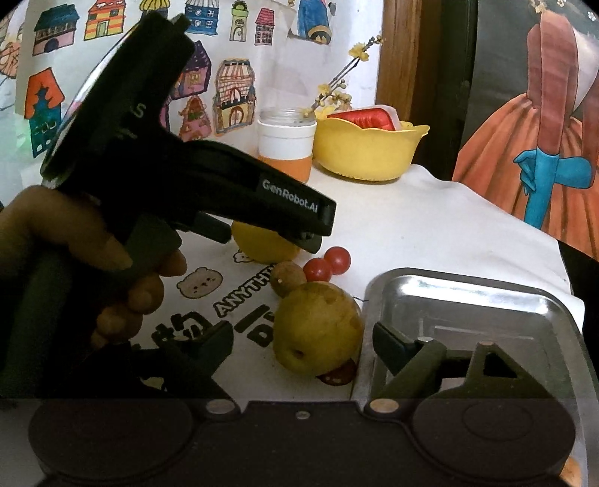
1. I need to know which is nearer the camera, the metal tray at pixel (x=468, y=311) or the yellow-green pear at pixel (x=318, y=330).
the yellow-green pear
2. Is the lemon at pixel (x=270, y=251) or is point (x=392, y=201) the farther one from the camera?
point (x=392, y=201)
3. Can you tell how far point (x=93, y=411) is from the camera in mm?
43 mm
4. ok so point (x=359, y=132) and point (x=421, y=270), which one is further away from the camera in this shot
point (x=359, y=132)
